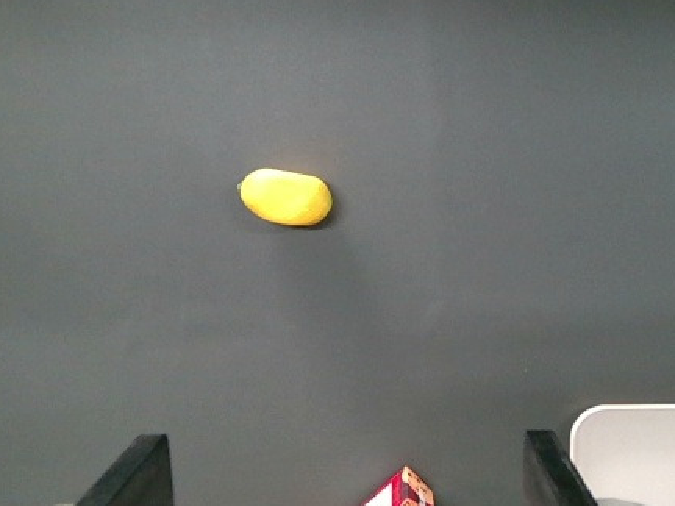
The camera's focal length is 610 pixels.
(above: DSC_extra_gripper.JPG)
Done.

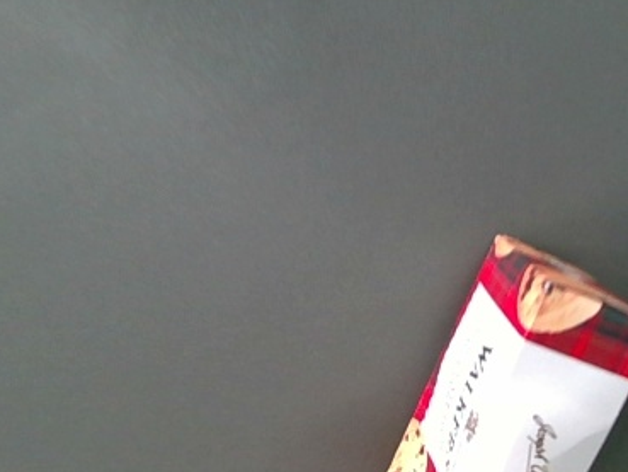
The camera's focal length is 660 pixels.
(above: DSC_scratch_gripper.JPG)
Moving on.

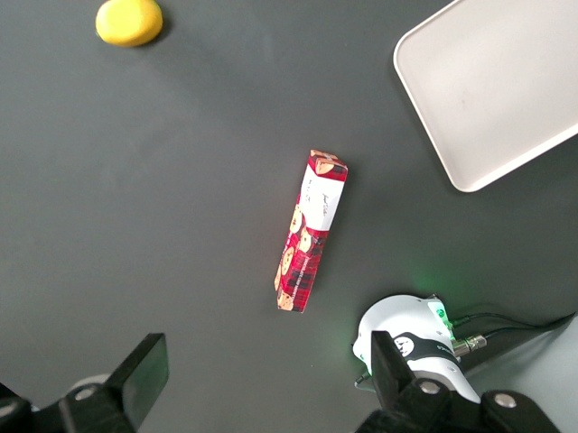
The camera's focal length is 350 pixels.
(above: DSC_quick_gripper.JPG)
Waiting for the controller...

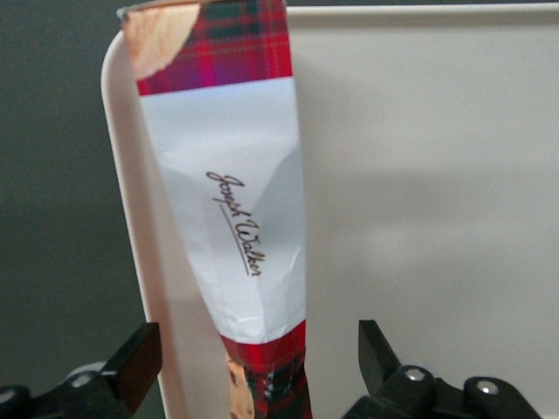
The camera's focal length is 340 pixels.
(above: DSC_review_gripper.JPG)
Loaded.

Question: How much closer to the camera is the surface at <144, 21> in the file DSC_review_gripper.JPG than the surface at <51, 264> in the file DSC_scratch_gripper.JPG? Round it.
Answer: 22 cm.

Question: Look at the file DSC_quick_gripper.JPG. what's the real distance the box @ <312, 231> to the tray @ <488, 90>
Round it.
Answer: 33 cm.

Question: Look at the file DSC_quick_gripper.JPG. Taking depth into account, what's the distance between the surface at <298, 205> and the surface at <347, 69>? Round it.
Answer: 21 cm.

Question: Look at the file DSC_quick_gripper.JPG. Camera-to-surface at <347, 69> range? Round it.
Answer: 50 cm.

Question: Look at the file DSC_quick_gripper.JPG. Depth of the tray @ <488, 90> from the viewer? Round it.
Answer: 51 cm.

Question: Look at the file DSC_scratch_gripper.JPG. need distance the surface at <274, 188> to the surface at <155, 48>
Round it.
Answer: 7 cm.

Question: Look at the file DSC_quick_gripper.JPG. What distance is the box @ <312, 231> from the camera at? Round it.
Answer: 49 cm.

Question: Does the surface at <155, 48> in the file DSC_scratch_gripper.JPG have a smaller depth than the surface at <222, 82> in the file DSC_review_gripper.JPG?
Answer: No.

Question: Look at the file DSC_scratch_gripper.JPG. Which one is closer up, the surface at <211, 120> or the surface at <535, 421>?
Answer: The surface at <535, 421>.

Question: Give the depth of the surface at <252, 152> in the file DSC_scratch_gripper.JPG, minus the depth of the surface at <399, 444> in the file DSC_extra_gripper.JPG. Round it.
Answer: -33 cm.

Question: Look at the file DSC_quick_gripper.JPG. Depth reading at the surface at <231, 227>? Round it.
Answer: 58 cm.

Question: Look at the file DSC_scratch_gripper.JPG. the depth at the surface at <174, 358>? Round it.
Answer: 30 cm.

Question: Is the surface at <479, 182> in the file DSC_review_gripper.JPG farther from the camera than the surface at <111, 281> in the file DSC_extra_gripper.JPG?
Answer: No.

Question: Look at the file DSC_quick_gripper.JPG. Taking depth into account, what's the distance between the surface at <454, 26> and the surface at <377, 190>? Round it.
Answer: 25 cm.

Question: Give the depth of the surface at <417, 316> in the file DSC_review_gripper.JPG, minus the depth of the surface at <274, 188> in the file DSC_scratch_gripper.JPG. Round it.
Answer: -7 cm.

